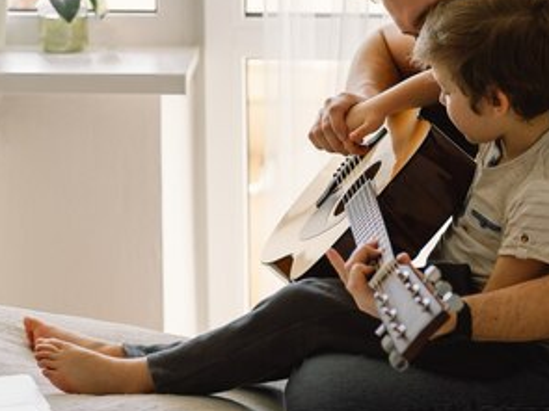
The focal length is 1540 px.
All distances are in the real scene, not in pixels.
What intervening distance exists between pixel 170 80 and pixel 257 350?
87cm

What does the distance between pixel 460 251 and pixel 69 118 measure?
1.10m

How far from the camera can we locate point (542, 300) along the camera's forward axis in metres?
1.72

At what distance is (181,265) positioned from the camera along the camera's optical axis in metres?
2.97

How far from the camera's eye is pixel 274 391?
2.02 m

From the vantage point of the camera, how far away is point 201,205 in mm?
3035

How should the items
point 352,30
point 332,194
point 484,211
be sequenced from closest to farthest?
point 484,211, point 332,194, point 352,30

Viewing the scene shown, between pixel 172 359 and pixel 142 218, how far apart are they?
2.94ft

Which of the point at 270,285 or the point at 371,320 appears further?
the point at 270,285

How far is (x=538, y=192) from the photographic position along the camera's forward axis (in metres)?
1.74

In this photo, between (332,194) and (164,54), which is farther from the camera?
(164,54)

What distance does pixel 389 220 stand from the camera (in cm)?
200

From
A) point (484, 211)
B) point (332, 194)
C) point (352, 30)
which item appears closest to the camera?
point (484, 211)

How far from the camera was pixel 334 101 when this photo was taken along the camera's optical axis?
2218 millimetres

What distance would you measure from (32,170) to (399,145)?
3.17ft

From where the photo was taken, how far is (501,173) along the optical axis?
72.1 inches

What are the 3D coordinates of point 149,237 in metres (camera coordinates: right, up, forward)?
(-0.23, -0.06, 2.83)

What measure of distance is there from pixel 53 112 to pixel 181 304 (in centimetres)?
46

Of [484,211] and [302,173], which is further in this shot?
[302,173]

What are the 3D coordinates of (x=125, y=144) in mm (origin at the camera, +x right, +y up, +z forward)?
(-270, 112, 2802)

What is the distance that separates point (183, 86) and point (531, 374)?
3.50ft

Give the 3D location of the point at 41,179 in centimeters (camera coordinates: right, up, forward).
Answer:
(-43, 5, 284)

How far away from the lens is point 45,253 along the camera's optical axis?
288 cm
